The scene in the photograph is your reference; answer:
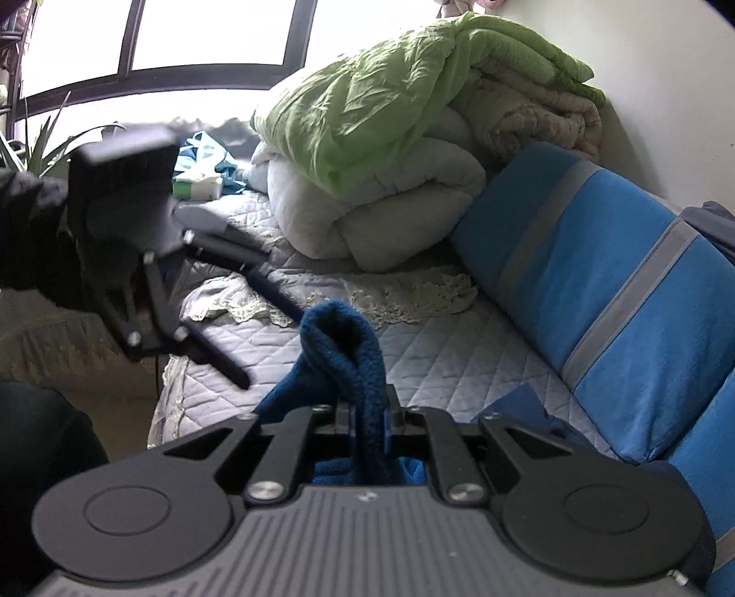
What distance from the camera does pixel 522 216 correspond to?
54.2cm

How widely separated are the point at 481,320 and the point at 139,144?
54.8 centimetres

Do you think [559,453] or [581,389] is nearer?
[559,453]

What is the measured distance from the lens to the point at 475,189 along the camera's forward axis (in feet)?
2.05

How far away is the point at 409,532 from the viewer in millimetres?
45

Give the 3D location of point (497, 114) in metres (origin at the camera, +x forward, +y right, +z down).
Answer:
(0.586, 0.269, -0.415)

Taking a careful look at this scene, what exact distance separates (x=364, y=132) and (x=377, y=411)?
47.5 cm

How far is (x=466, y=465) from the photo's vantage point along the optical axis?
0.210ft

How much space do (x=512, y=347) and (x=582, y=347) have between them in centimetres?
12.2

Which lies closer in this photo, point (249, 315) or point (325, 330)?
point (325, 330)

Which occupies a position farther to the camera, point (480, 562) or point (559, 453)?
point (559, 453)

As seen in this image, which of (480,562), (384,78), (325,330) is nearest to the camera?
(480,562)

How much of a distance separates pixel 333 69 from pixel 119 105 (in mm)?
1061

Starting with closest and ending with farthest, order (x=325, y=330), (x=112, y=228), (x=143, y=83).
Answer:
1. (x=325, y=330)
2. (x=112, y=228)
3. (x=143, y=83)

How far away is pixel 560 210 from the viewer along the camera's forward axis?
1.583 ft

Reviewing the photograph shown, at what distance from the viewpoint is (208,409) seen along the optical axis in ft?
1.08

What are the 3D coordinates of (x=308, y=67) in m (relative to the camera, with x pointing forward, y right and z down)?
(0.548, -0.119, -0.494)

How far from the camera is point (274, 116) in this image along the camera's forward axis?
0.51 m

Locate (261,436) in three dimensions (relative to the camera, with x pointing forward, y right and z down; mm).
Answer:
(81, -27, 32)

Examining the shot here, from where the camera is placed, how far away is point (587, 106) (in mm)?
636

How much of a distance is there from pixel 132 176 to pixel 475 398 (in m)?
0.43

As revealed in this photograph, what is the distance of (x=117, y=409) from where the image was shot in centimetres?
63.9

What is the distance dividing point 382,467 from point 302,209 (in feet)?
1.83
